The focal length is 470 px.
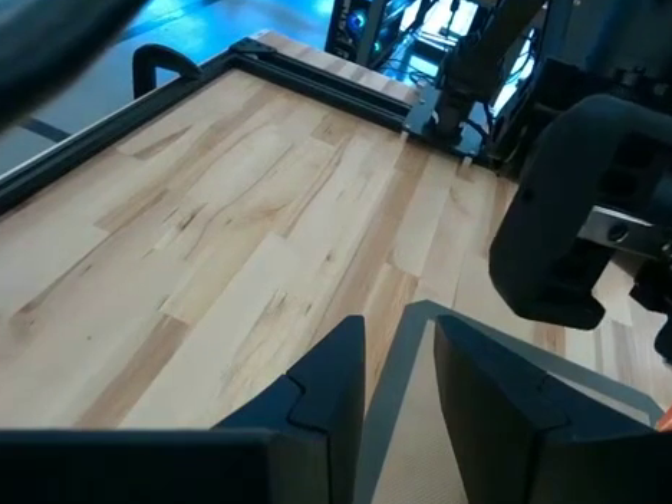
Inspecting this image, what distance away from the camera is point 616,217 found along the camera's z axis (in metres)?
0.13

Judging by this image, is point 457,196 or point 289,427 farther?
point 457,196

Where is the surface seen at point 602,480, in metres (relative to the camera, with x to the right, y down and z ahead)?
(0.026, 0.023, 0.044)

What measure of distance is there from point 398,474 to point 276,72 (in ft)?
2.15

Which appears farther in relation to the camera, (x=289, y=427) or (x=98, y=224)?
(x=98, y=224)

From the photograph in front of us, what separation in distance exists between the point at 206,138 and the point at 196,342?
324mm

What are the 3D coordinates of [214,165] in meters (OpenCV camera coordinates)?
(-0.153, -0.109, 0.599)

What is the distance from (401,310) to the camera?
0.50 meters

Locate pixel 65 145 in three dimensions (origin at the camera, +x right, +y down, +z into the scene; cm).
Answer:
(-30.4, -11.9, 53.7)

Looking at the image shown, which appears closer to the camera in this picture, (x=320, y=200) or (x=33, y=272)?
(x=33, y=272)

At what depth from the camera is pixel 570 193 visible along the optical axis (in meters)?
0.13

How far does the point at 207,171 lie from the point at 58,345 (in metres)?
0.28

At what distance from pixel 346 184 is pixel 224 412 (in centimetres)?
35.3

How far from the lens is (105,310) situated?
16.63 inches

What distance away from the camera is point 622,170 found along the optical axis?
0.13m

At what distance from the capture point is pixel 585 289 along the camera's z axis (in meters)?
0.15

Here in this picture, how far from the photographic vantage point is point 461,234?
0.61 meters

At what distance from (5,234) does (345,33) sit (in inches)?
93.85

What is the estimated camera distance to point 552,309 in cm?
15.0

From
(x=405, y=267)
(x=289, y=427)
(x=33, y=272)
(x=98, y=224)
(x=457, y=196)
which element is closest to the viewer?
(x=289, y=427)

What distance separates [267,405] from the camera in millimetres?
65

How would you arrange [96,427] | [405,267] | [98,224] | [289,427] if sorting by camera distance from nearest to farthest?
[289,427], [96,427], [98,224], [405,267]

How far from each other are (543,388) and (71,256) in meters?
0.48
